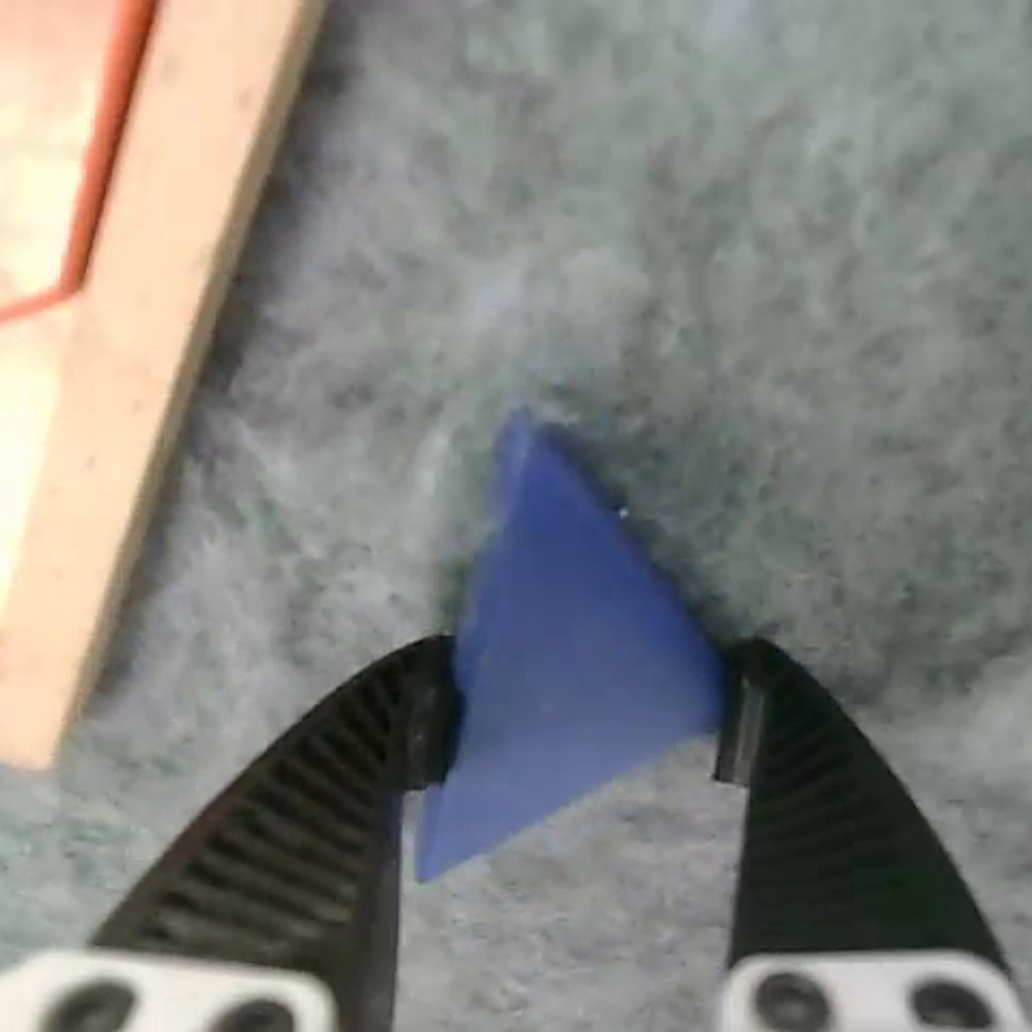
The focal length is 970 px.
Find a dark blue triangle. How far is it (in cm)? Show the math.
Location: (567, 647)
Endpoints: (452, 642), (719, 691)
Size in the image = √((719 - 452)² + (691 - 642)²) = 271 px
Real size ≈ 3.1 cm
Depth = focal length · real size / size in the image = 970 · 3.1 / 271 = 11.1 cm
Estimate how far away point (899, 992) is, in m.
0.075
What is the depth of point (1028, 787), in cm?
12.2
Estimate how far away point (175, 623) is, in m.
0.116
